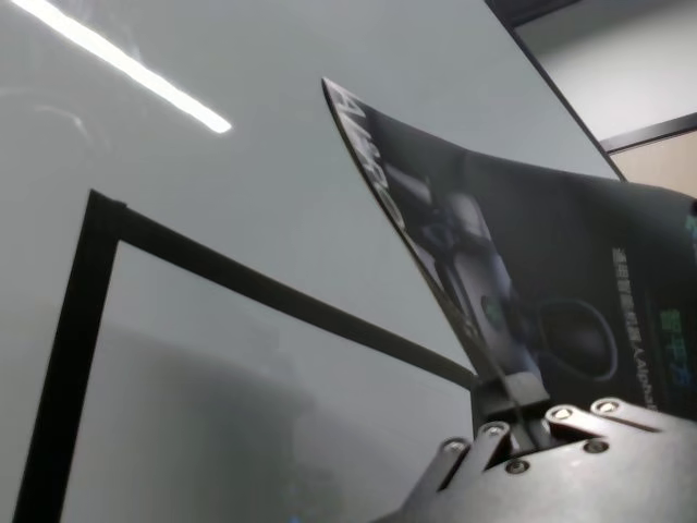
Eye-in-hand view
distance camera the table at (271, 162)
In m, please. about 0.352 m
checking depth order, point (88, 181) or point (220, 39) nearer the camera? point (88, 181)
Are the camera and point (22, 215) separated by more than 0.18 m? yes
